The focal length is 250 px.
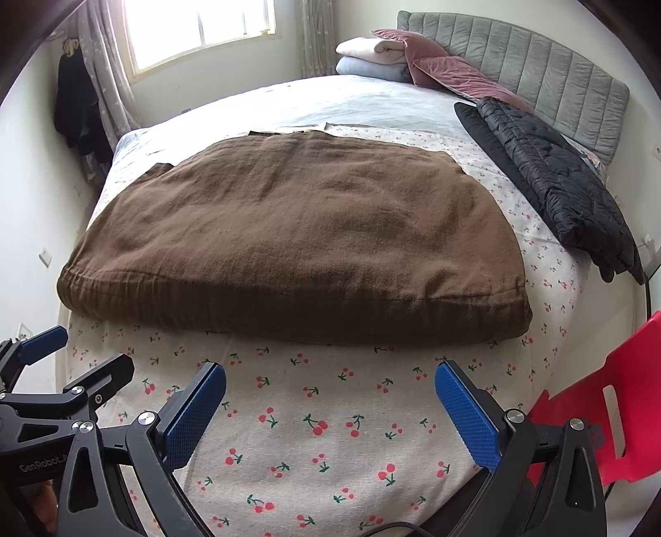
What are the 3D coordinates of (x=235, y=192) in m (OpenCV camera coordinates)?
(-0.105, -0.107, 0.254)

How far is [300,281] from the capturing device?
0.578 ft

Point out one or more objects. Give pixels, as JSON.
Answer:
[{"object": "grey padded headboard", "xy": [537, 66]}]

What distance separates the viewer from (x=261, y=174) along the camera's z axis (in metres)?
0.268

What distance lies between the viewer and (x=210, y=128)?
636 millimetres

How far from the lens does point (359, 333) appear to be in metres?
0.184

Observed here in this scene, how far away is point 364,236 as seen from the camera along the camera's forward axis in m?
0.202

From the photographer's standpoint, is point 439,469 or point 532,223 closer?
point 439,469

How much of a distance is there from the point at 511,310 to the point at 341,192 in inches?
7.54

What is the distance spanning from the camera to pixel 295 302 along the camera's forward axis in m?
0.177

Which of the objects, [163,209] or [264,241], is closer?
[264,241]

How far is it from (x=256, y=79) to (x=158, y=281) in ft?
8.937

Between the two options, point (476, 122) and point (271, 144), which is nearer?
point (271, 144)

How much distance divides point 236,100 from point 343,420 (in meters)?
1.373

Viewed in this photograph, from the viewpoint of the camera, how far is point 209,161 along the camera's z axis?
29.4 centimetres

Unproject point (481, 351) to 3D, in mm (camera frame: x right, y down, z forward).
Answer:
(139, 57, 201)

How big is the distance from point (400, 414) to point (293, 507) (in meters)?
0.111

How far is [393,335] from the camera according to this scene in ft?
0.599
